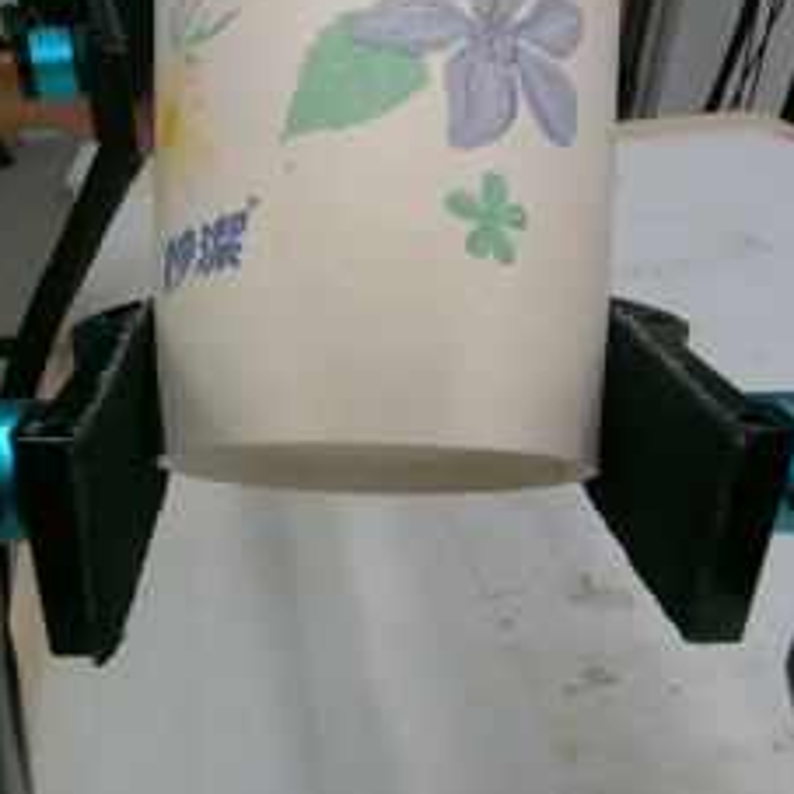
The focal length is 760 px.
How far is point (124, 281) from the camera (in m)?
0.425
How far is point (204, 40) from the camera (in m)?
0.088
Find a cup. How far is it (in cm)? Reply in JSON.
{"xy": [386, 110], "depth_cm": 8.0}
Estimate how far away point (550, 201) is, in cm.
8.5
